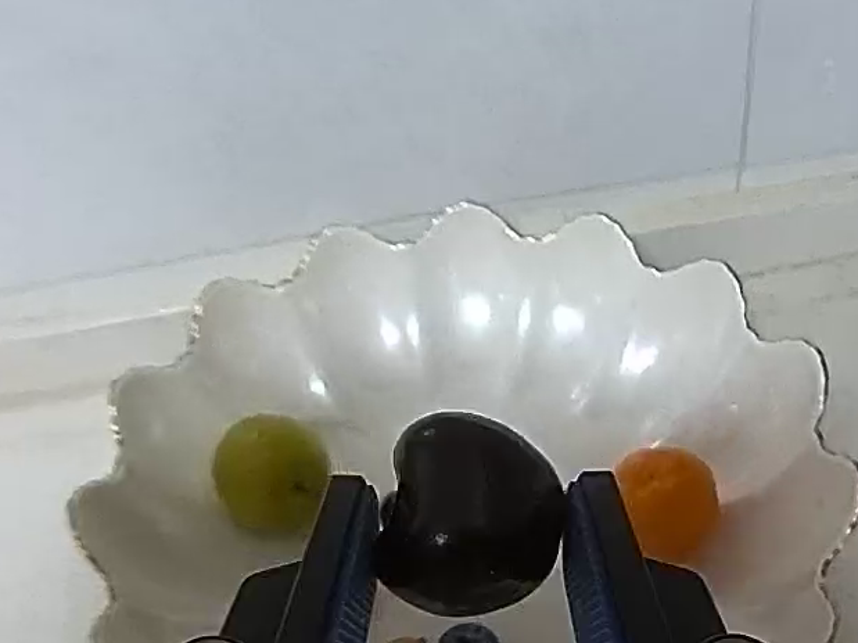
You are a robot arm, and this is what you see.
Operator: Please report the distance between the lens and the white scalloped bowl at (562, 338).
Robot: Around 38.9 centimeters
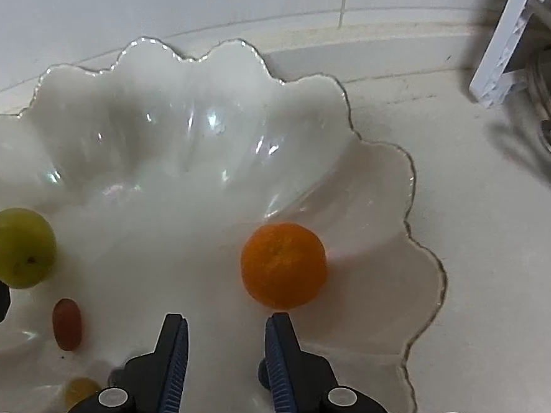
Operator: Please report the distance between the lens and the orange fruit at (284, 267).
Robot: Around 18.1 centimeters
